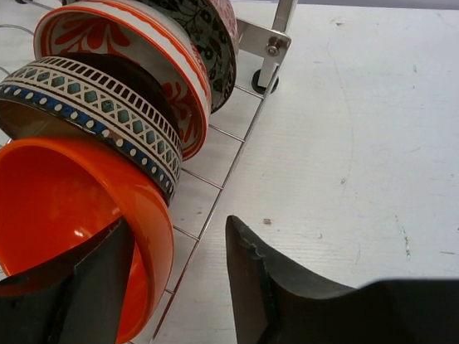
Tell me how much farther the gripper must advance to line up with the orange bowl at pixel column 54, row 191. Use m. No need to be exact. Format: JSON -> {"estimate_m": 0.03}
Which way to the orange bowl from the tool tip, left or right? Format: JSON -> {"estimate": "left"}
